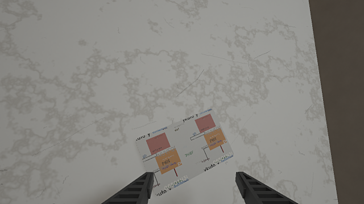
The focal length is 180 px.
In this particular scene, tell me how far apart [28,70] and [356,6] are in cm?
79.5

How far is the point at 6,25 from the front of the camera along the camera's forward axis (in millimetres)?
166

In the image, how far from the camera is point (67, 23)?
181 millimetres

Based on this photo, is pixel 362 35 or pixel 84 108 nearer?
pixel 84 108

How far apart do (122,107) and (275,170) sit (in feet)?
0.563

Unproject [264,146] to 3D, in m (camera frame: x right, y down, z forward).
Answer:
(0.091, 0.048, 0.198)

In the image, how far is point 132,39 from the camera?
0.194 metres

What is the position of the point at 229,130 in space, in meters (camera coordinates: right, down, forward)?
(0.050, 0.031, 0.192)

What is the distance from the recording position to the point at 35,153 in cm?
14.4

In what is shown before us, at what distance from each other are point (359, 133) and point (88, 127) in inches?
24.92

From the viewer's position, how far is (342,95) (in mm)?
530

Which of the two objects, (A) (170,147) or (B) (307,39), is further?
(B) (307,39)

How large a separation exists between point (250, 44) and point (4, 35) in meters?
0.260

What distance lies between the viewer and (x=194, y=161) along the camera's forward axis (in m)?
0.173

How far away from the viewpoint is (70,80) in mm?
166

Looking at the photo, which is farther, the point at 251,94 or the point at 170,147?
the point at 251,94

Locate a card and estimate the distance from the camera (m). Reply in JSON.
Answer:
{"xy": [183, 150], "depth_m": 0.173}

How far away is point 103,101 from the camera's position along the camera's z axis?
168 mm
